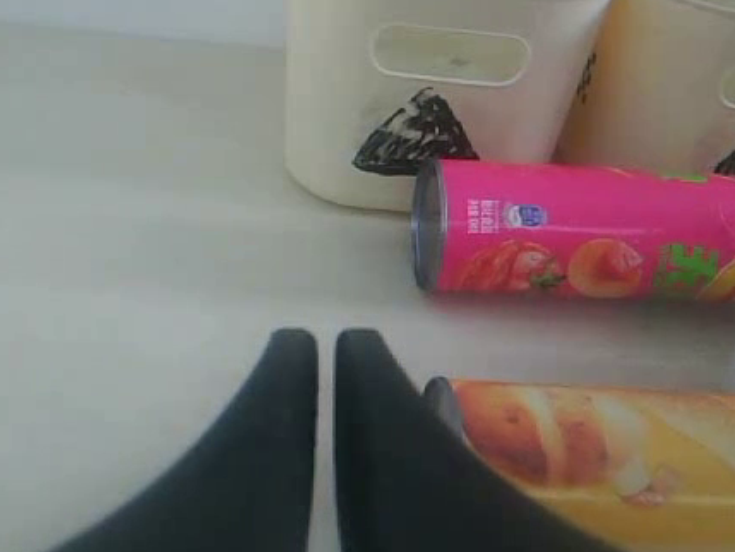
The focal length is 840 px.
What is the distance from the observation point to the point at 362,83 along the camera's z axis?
0.425 metres

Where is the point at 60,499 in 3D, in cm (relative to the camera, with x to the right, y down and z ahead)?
(-11.1, 8.1, 31.4)

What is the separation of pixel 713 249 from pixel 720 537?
0.560ft

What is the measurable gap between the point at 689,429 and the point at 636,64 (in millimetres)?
223

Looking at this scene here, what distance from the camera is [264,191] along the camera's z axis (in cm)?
49.3

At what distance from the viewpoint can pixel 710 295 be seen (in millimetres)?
434

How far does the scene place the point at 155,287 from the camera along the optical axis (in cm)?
41.2

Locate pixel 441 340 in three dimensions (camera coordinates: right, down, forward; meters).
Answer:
(0.035, 0.030, 0.411)

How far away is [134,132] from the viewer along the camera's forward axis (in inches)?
20.68

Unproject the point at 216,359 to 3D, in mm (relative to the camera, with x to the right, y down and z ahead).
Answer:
(-67, 37, 380)

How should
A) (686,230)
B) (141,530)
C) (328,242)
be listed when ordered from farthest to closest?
(328,242) → (686,230) → (141,530)

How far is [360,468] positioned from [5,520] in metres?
0.266

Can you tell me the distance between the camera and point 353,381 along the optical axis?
98 millimetres

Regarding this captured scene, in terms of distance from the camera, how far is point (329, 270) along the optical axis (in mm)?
441

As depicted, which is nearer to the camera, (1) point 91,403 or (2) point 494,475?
(2) point 494,475

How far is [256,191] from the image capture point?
0.491 metres

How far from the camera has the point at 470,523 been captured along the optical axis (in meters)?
0.069

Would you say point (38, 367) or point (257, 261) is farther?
point (257, 261)

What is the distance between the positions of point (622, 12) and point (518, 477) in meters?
0.273

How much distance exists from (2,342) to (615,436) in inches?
10.03

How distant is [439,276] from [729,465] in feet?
0.509

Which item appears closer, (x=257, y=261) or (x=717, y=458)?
(x=717, y=458)

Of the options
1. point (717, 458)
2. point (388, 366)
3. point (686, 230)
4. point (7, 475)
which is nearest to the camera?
point (388, 366)
